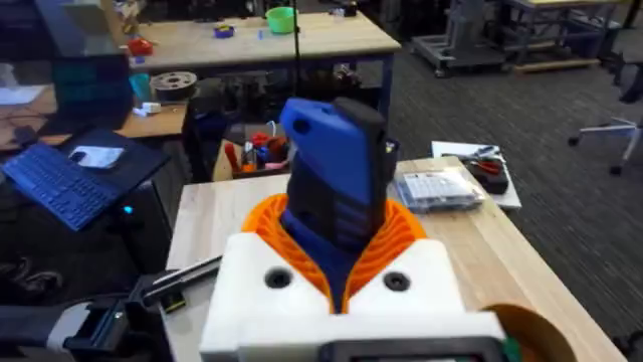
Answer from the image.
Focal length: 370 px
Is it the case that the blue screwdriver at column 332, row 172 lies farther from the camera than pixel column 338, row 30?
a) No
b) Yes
a

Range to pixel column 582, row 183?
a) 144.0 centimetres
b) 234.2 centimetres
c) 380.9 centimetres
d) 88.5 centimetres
b

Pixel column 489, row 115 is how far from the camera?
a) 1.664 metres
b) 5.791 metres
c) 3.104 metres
c

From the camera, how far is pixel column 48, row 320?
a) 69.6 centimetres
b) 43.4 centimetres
b

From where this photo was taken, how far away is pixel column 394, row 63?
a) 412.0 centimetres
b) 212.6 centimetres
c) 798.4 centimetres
a

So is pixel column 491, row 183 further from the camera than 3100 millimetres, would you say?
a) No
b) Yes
a

